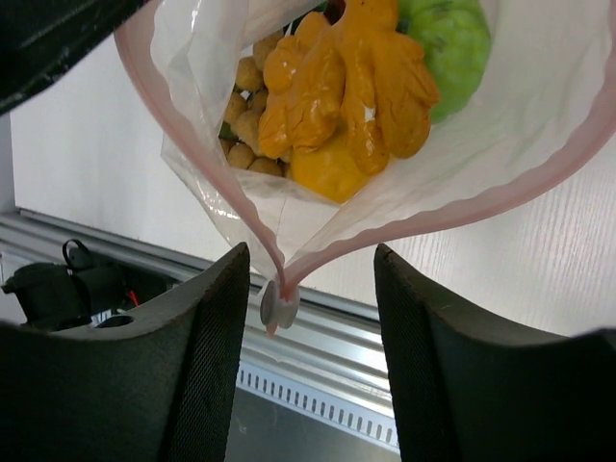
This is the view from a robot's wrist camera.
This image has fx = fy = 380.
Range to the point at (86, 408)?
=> Roughly 41 mm
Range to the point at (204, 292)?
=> Roughly 97 mm
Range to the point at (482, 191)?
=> Roughly 329 mm
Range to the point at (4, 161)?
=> Roughly 603 mm
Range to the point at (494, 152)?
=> Roughly 322 mm
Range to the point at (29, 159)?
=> Roughly 584 mm
